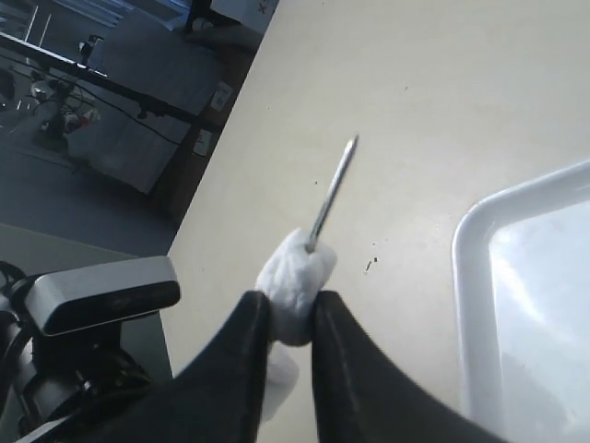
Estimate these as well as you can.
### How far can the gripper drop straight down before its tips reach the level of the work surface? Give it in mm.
159

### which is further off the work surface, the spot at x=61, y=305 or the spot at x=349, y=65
spot at x=61, y=305

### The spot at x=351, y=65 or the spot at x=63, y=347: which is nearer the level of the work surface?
spot at x=351, y=65

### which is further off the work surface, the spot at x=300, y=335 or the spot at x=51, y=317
spot at x=51, y=317

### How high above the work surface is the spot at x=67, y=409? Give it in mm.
173

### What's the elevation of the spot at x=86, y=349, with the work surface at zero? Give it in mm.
170

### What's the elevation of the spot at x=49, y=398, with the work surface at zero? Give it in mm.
182

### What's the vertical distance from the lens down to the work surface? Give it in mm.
223

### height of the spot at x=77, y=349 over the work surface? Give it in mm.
175

